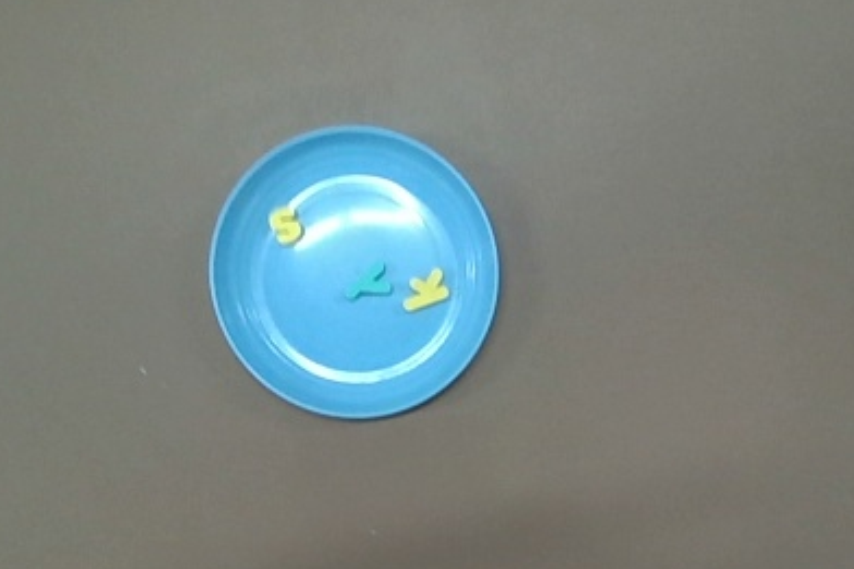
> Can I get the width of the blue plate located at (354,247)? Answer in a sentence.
It measures about 19.6 cm.
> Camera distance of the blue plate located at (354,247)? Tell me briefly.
About 59.2 cm from the camera.
